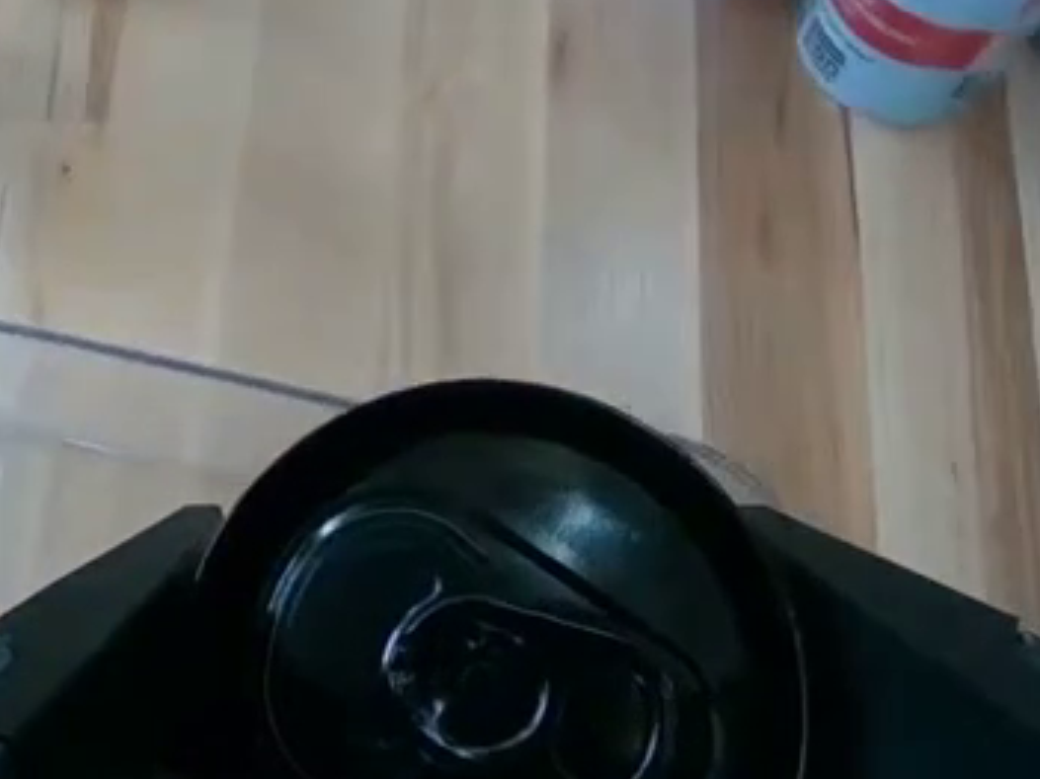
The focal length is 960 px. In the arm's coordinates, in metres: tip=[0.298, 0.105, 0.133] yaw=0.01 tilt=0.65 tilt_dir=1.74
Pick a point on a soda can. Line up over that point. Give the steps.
Soda can: pixel (481, 647)
Where the gripper would land: (489, 554)
Gap right in the picture ≈ 0.000 m
Gap up in the picture ≈ -0.011 m
Picture right, in the arm's axes = (cos(yaw), sin(yaw)) = (cos(0.01), sin(0.01)) = (1.000, 0.010)
Picture up, in the arm's axes = (-sin(yaw), cos(yaw)) = (-0.010, 1.000)
Move = gap right × picture right + gap up × picture up = 0.000 × (1.000, 0.010) + (-0.011) × (-0.010, 1.000) = (0.000, -0.011) m
Goal = tip + move = (0.298, 0.105) + (0.000, -0.011) = (0.298, 0.094) m
Distance to move = √(0.000² + (-0.011)²) = 0.011 m
Lined up before the move (within 0.02 m)? 0.011 < 0.02, so yes
